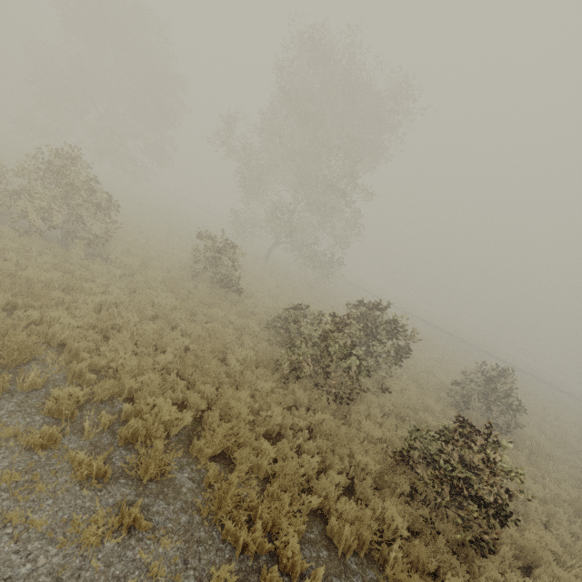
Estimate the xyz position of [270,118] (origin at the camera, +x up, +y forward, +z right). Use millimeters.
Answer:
(13750, 23219, -1633)

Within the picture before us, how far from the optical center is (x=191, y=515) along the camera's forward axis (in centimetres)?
448

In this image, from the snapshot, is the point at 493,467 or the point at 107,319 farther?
the point at 107,319

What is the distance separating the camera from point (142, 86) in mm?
29109

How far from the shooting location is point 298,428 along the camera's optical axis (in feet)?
25.3

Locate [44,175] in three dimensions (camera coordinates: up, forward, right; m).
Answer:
(4.42, 11.18, -9.49)

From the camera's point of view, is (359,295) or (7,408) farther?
(359,295)

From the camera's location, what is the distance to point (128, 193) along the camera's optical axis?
99.5 ft

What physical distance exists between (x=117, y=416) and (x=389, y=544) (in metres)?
5.88

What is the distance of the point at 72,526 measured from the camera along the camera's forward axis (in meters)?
3.73

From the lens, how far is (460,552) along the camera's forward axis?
614 cm

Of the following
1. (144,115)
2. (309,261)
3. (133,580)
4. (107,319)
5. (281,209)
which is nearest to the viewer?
(133,580)

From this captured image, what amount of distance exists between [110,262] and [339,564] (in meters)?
13.1

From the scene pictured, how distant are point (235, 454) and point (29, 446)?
328 centimetres

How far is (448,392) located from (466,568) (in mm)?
9195

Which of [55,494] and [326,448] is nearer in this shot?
[55,494]

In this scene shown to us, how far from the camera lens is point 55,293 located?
7875mm

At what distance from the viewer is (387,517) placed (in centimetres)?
580

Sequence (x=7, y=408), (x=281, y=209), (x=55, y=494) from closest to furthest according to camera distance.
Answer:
1. (x=55, y=494)
2. (x=7, y=408)
3. (x=281, y=209)

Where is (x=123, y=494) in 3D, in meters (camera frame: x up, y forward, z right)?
(-3.03, 4.34, -2.50)

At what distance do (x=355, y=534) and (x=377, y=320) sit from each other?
23.2ft

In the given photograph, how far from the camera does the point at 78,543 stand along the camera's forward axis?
361 centimetres
